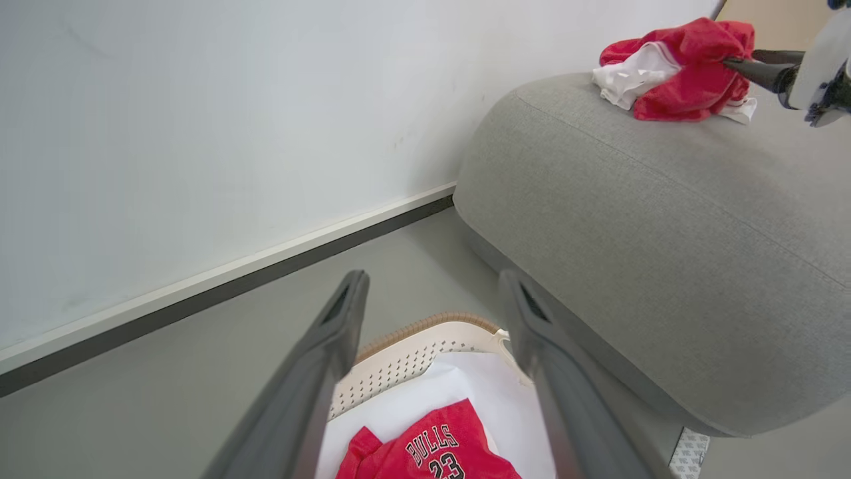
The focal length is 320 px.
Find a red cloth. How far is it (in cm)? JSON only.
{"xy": [699, 90], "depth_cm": 37.3}
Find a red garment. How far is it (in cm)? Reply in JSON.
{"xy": [441, 450], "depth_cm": 35.6}
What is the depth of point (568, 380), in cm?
6.8
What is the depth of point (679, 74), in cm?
37.6
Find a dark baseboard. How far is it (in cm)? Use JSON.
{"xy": [93, 346], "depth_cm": 41.3}
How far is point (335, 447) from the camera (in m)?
0.342
